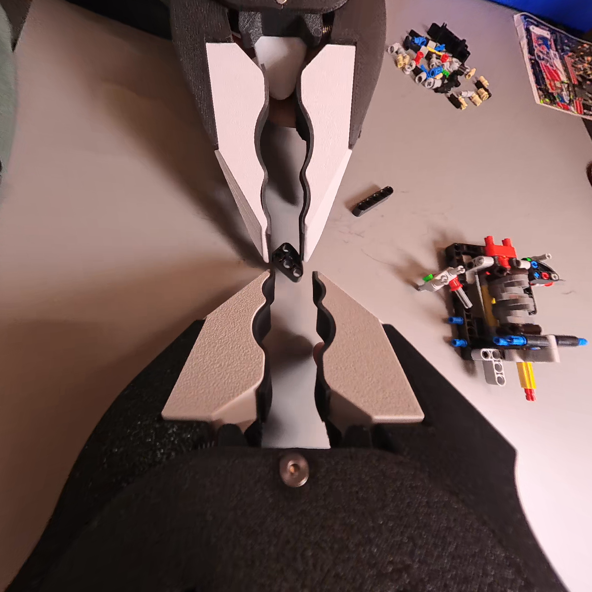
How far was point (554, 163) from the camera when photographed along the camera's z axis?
0.264 meters

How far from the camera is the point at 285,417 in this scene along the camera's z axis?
0.145m

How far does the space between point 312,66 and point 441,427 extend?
0.493 ft

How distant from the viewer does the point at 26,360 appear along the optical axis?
12.8 centimetres

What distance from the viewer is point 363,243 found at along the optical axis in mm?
189

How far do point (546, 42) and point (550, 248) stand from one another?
0.332 meters

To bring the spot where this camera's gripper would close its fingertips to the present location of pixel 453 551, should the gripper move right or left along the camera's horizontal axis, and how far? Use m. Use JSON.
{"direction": "right", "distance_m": 0.025}

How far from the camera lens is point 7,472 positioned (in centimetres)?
11.5

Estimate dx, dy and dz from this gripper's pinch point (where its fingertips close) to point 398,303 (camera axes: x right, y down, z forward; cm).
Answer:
(7.5, 2.0, 2.8)

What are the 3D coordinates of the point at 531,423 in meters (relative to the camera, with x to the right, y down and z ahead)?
(0.166, 0.089, 0.175)

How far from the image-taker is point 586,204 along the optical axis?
25.5 cm

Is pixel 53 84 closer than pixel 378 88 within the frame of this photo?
Yes

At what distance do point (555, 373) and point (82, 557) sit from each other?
27.8 centimetres

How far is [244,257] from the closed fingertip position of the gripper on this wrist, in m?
0.040

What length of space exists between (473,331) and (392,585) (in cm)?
18.0

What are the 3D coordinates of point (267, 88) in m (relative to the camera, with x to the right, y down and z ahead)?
(-0.013, -0.097, 0.116)

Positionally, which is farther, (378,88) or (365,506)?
(378,88)

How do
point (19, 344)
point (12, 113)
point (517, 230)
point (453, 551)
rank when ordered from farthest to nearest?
1. point (517, 230)
2. point (12, 113)
3. point (19, 344)
4. point (453, 551)

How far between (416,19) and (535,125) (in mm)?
183

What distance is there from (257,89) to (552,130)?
36.0 cm

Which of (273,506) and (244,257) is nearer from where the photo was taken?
(273,506)

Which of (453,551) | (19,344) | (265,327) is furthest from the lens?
(19,344)

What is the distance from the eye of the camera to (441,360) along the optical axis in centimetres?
17.5

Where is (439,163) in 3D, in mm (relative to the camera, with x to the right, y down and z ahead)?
(133, -123, 230)

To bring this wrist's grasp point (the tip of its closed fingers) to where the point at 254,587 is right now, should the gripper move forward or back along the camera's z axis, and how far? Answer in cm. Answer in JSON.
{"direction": "back", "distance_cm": 11.6}

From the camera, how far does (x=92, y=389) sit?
0.428ft

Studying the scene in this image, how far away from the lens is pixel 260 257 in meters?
0.170
